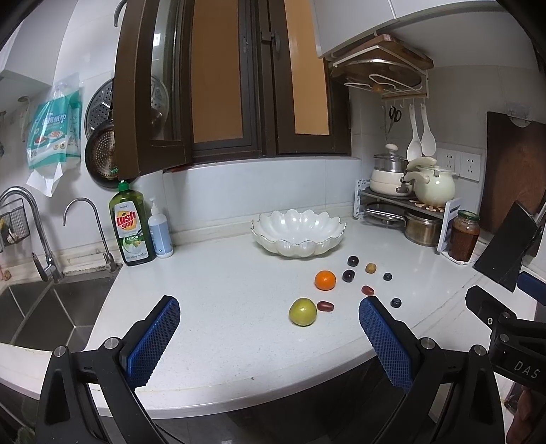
closer one? point (429,117) / point (326,267) Point (326,267).
closer one? point (261,346) / point (217,155) Point (261,346).
closer one? point (252,155) / point (222,187) Point (222,187).
What's the camera's distance to point (354,108)? About 81.6 cm.
Can you measure point (261,346) to point (429,117)? About 92.4 cm.
